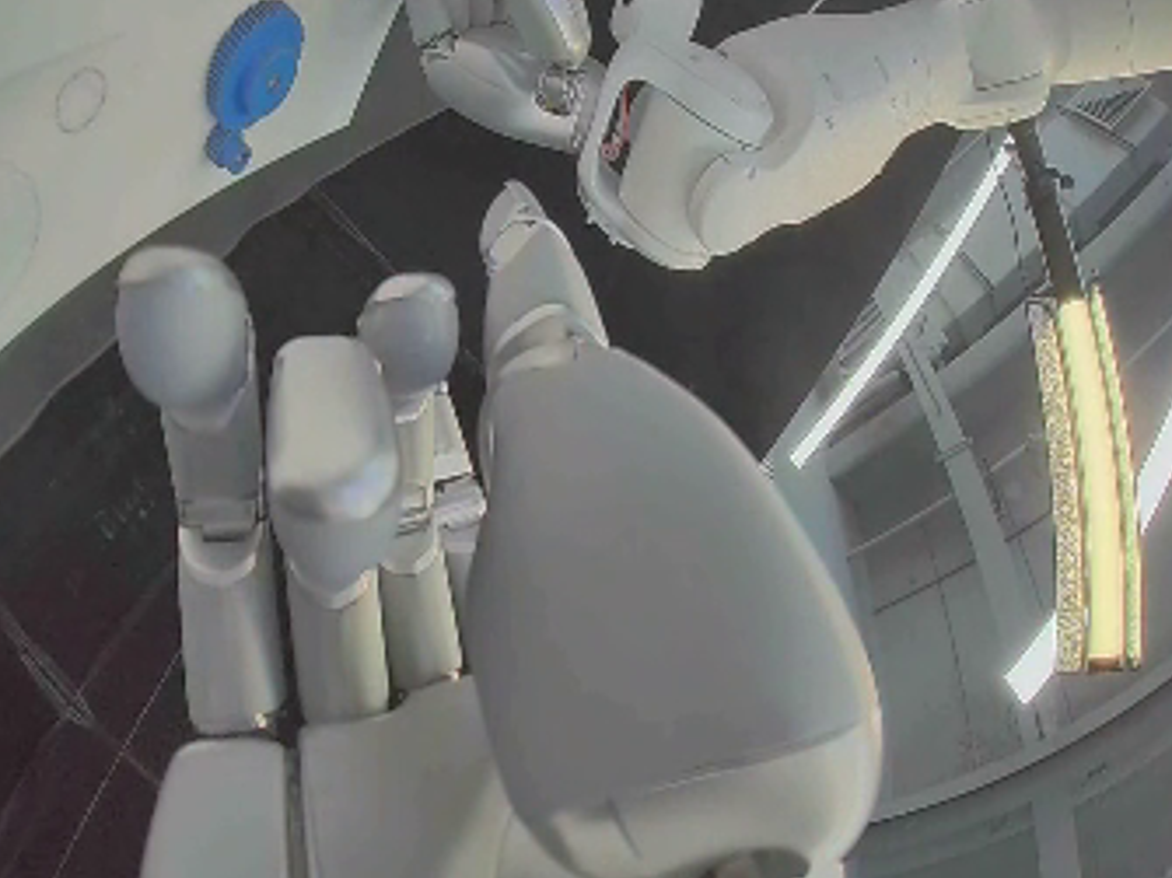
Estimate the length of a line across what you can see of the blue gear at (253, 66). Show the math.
Real size ≈ 5.7 cm
Opposite edges: (225, 123), (285, 4)
Size in pixels = √((285 − 225)² + (123 − 4)²) = 133 px
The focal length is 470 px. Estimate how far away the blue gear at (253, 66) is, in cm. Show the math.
Depth = focal length × real size ÷ size in pixels = 470 × 5.7 ÷ 133 = 20.1 cm
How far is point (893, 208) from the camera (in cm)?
89.8
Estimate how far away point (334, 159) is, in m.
0.412
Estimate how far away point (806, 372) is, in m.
1.078
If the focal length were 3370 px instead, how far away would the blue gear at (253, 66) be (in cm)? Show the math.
Depth = focal length × real size ÷ size in pixels = 3370 × 5.7 ÷ 133 = 144.4 cm
